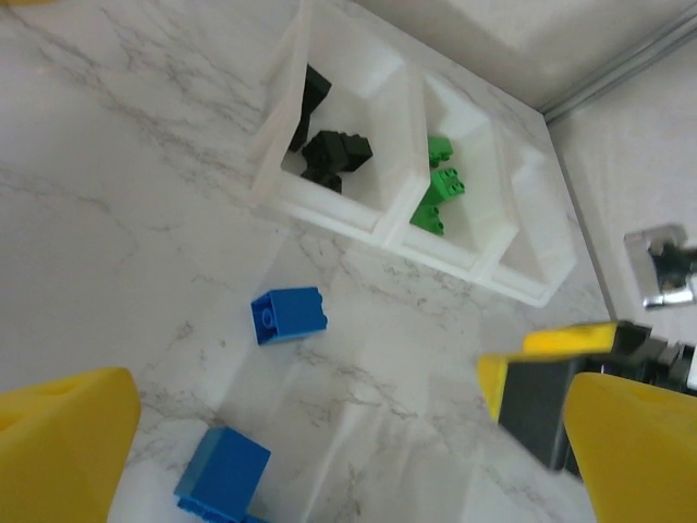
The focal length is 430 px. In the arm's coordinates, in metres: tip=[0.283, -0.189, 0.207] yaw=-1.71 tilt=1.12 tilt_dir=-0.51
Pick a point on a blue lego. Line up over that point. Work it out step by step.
Blue lego: pixel (289, 317)
Spot straight below the gripper: (141, 440)
Offset right in the picture: about 0.069 m
Offset up in the picture: about 0.078 m
Picture right, in the arm's axes = (cos(yaw), sin(yaw)) = (cos(-1.71), sin(-1.71)) = (-0.139, -0.990)
Picture up, in the arm's axes = (-sin(yaw), cos(yaw)) = (0.990, -0.139)
Move = offset right * picture right + offset up * picture up = 0.069 * (-0.139, -0.990) + 0.078 * (0.990, -0.139) = (0.068, -0.079) m
Goal = tip + move = (0.283, -0.189) + (0.068, -0.079) = (0.351, -0.268) m
Length of the move = sqrt(0.068^2 + (-0.079)^2) = 0.104 m
Lined up before the move (within 0.02 m)? 0.104 >= 0.02, so no
